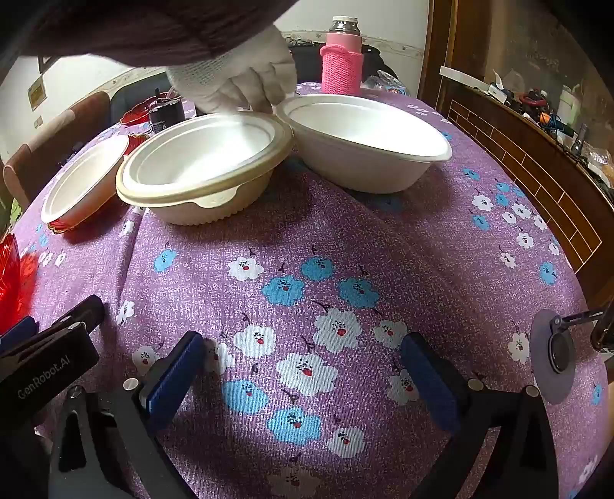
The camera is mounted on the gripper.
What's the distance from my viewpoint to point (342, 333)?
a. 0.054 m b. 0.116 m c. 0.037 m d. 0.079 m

b

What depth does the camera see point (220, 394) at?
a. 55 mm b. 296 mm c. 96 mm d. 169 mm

c

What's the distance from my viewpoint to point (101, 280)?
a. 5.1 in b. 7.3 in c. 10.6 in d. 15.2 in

a

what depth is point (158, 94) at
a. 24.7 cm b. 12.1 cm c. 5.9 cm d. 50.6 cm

a

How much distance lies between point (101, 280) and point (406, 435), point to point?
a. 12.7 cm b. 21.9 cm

b

